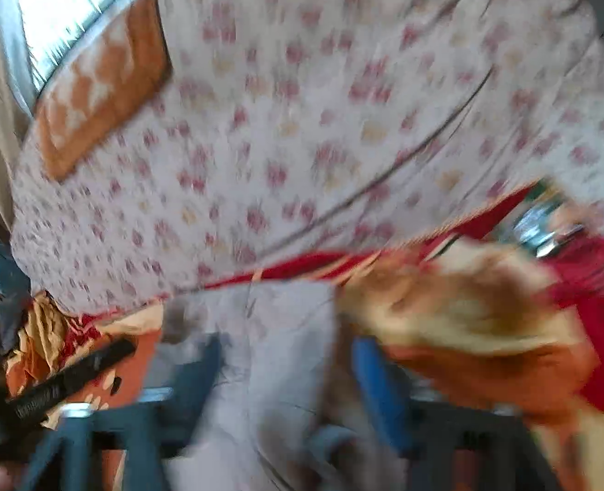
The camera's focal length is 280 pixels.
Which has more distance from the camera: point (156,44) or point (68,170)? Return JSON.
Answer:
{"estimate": "point (68,170)"}
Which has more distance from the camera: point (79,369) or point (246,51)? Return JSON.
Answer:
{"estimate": "point (246,51)"}
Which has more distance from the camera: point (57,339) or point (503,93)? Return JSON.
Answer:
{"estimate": "point (57,339)"}
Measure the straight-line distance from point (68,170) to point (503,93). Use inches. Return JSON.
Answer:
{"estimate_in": 28.9}
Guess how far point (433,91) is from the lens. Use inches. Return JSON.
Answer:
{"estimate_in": 10.4}
